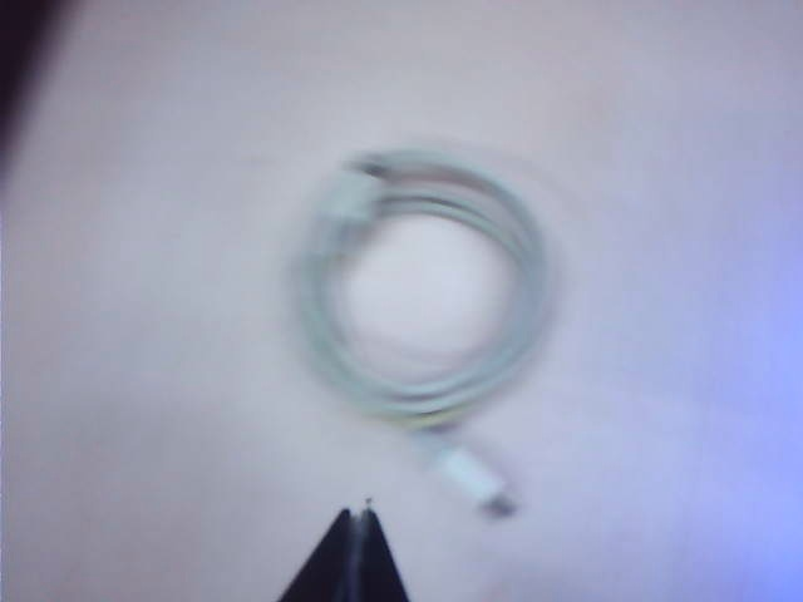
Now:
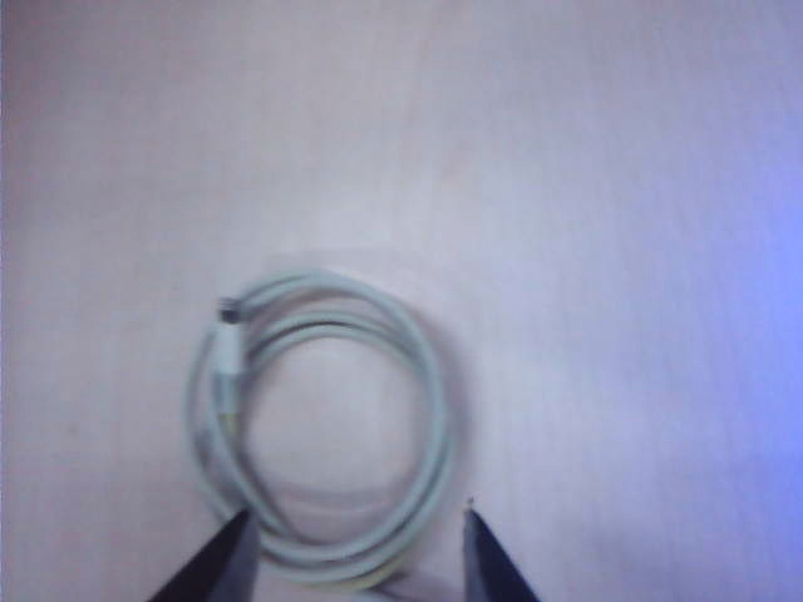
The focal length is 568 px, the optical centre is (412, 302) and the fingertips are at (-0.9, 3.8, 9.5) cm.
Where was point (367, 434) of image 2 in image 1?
[459, 305]
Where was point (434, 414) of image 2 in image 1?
[533, 295]
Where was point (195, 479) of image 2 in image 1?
[299, 298]
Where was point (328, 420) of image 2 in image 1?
[426, 286]
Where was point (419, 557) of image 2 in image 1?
[474, 417]
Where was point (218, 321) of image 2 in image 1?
[358, 172]
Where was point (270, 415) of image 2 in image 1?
[378, 267]
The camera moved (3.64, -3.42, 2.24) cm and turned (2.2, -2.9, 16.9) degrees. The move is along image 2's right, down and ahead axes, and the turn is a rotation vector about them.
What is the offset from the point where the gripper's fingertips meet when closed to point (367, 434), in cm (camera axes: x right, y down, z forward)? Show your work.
Same point in image 1: (459, 305)
Lens distortion: small
Corrected for the turn = (459, 305) rotated by (-2.2, 2.9, -16.9) degrees = (490, 308)
Disparity in y = 308 − 434 = -126 px
Pixels from centre = 308 − 302 = 6 px
Depth = (focal length × move down − pixels from centre × move ahead) / disparity = (568 × (-3.42) − 6 × 2.24) / (-126) = (-1942.56 − 13.44) / (-126) = -1956 / (-126) = 15.5 cm
Right of the camera = (x − centre x) × depth / focal length = (367 − 412) × 15.5 / 568 = -1.2 cm
Down from the camera = (y − centre y) × depth / focal length = (434 − 302) × 15.5 / 568 = 3.6 cm
Offset = (right, down, depth) − fingertips = (-1.2, 3.6, 15.5) − (-0.9, 3.8, 9.5) = (-0.3, -0.2, 6.0) cm
Between the fingers? no
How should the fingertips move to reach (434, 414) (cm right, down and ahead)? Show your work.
Same point in image 1: (533, 295)
Lens distortion: small
Corrected for the turn = (533, 295) rotated by (-2.2, 2.9, -16.9) degrees = (559, 277)
Disparity in y = 277 − 414 = -137 px
Pixels from centre = 277 − 302 = -25 px
Depth = (focal length × move down − pixels from centre × move ahead) / disparity = (568 × (-3.42) − (-25) × 2.24) / (-137) = (-1942.56 − (-56)) / (-137) = -1886.56 / (-137) = 13.8 cm
Right of the camera = (x − centre x) × depth / focal length = (434 − 412) × 13.8 / 568 = 0.5 cm
Down from the camera = (y − centre y) × depth / focal length = (414 − 302) × 13.8 / 568 = 2.7 cm
Offset = (right, down, depth) − fingertips = (0.5, 2.7, 13.8) − (-0.9, 3.8, 9.5) = (1.4, -1.1, 4.3) cm
Between the fingers? no
